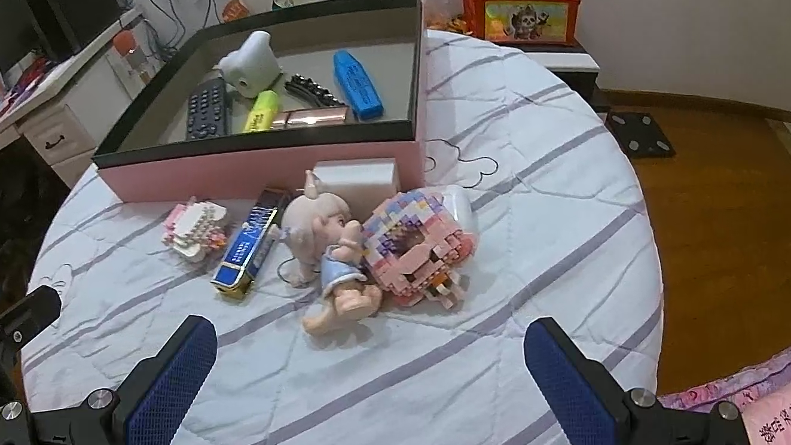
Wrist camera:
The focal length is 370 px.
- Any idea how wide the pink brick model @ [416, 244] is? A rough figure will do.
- about 6 centimetres
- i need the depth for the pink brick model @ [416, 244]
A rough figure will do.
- about 18 centimetres
